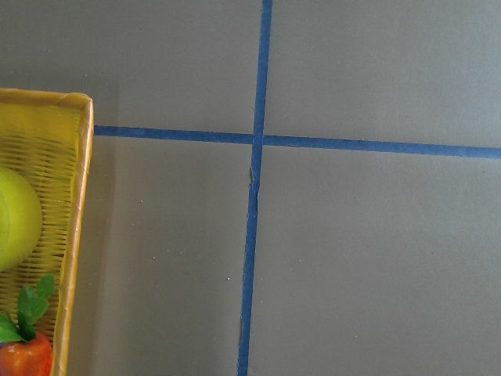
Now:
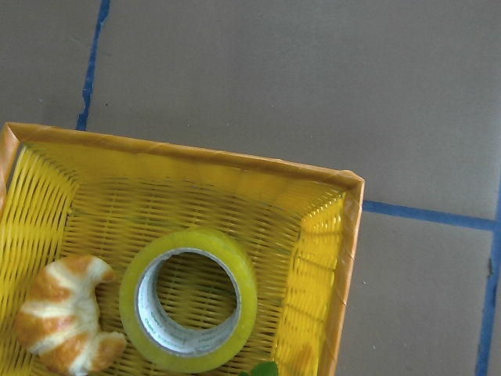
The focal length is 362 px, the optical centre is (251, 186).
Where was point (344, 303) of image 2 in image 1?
[78, 209]
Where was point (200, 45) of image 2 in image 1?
out of view
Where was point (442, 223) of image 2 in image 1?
[207, 141]
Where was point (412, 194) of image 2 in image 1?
[179, 118]
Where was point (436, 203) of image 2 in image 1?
[200, 124]
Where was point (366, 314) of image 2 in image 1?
[145, 229]
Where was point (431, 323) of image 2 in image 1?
[203, 231]
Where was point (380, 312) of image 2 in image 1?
[157, 226]
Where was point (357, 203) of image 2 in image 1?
[86, 120]
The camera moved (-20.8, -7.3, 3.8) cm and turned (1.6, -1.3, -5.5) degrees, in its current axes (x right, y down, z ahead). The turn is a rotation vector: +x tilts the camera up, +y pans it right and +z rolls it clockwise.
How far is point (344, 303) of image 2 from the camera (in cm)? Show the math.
Same point in image 1: (78, 209)
Lens distortion: small
Without the rotation = (78, 209) rotated by (-1.6, 1.3, 5.5) degrees = (86, 203)
Disparity in x = 86 - 344 = -258 px
Pixels from centre = 86 - 251 = -165 px
Depth = (focal length * move right - pixels from centre * move ahead) / disparity = (362 * (-20.8) - (-165) * 3.8) / (-258) = (-7529.6 - (-627)) / (-258) = -6902.6 / (-258) = 26.8 cm
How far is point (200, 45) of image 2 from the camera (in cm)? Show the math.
Same point in image 1: out of view, so can't triangulate
Depth by eye ≈ 35.4 cm
